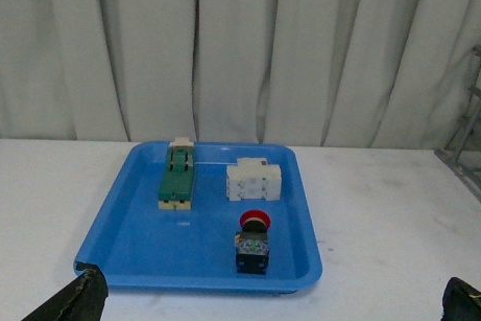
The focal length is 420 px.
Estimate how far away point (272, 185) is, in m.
0.587
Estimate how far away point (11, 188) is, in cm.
61.5
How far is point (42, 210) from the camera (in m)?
0.572
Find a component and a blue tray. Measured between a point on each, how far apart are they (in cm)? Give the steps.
Component: at (254, 179), depth ≈ 58.2 cm
Blue tray: at (144, 247), depth ≈ 50.9 cm
Difference across the image ≈ 16.1 cm
Depth difference = 58.2 - 50.9 = 7.3 cm
Distance = sqrt(difference across the image^2 + depth difference^2) = sqrt(16.1^2 + 7.3^2) = 17.7 cm
